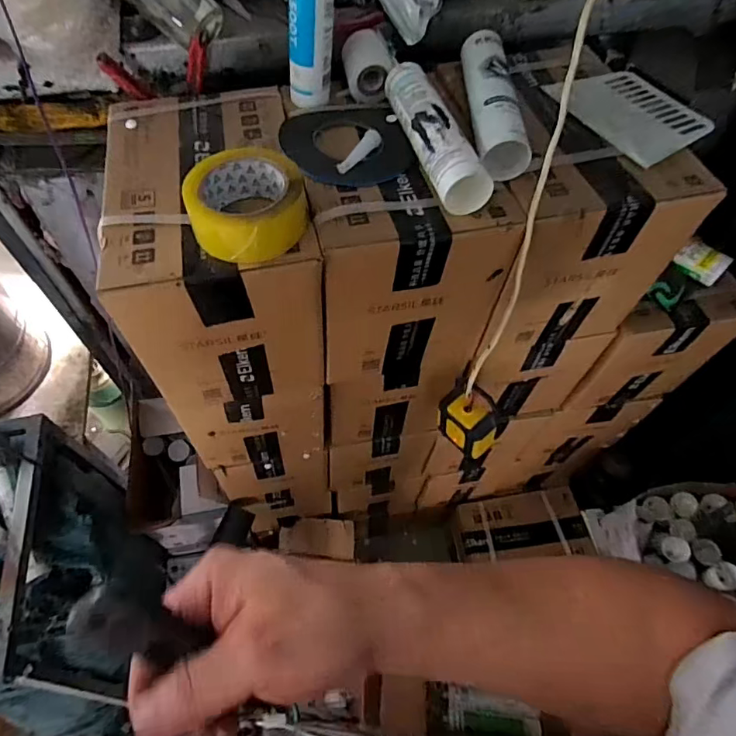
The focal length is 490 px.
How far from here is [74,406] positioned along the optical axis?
40.66 inches

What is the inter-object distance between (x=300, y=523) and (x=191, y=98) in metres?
0.951

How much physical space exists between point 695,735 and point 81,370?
1.165 metres

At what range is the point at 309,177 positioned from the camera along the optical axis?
1.675 ft

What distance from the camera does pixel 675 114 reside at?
572 millimetres

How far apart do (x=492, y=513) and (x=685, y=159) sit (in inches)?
39.24

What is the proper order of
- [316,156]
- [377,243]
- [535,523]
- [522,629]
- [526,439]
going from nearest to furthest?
[522,629] < [377,243] < [316,156] < [526,439] < [535,523]

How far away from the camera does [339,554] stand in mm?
1211

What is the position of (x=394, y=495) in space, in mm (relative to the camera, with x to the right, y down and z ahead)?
(60, 319, 1274)

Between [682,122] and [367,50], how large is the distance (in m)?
0.366

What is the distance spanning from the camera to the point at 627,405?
0.957 metres

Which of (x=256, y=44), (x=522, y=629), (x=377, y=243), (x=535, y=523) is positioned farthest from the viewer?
(x=535, y=523)

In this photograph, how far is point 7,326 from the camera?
930 millimetres

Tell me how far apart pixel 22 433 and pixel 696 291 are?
3.665 feet

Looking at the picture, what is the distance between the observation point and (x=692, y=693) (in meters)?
0.279

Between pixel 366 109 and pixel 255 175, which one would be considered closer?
pixel 255 175

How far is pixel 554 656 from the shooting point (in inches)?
11.35

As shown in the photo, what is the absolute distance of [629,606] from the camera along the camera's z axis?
0.997 ft

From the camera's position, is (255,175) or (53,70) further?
(53,70)

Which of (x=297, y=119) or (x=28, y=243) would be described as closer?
(x=297, y=119)

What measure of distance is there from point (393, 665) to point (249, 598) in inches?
3.31

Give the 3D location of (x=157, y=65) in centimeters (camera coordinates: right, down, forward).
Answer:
(-27.2, -38.9, 59.1)

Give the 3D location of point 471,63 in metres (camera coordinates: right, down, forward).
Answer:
(0.119, -0.356, 0.566)
